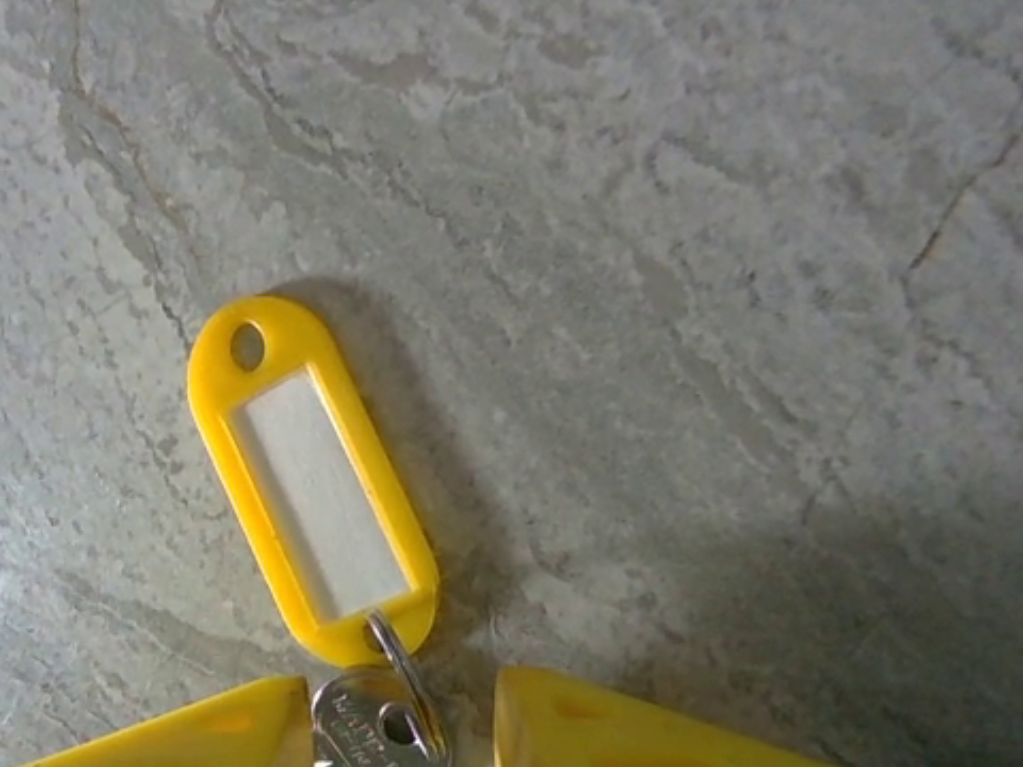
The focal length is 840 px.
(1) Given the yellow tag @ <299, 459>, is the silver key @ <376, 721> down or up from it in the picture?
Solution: down
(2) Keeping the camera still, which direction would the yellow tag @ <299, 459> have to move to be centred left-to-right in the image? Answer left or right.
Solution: right
